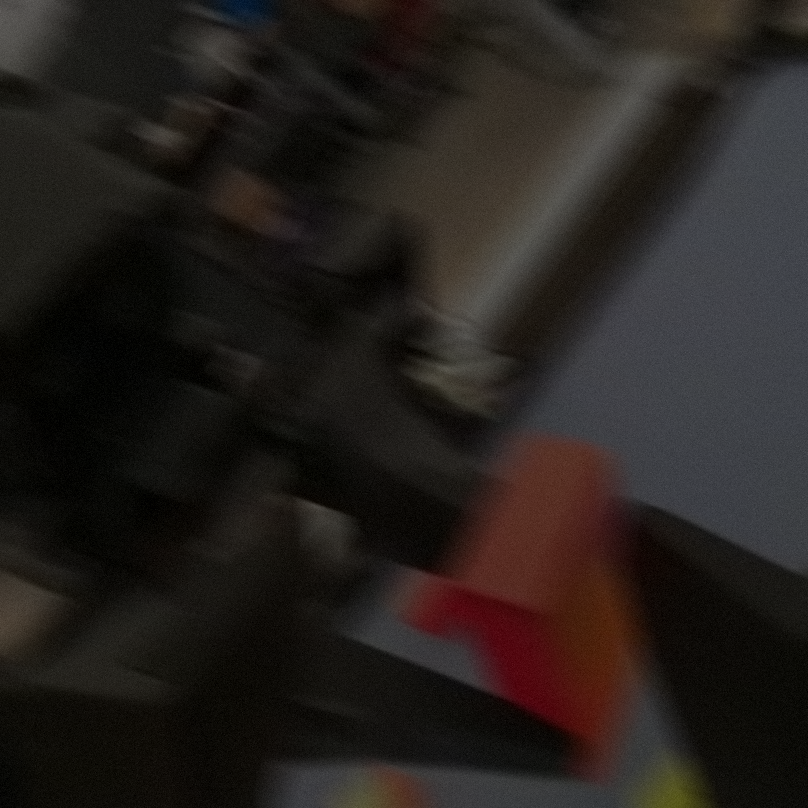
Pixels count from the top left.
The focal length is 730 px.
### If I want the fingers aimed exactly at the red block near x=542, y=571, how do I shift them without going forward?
10 mm to the right / 1 mm down

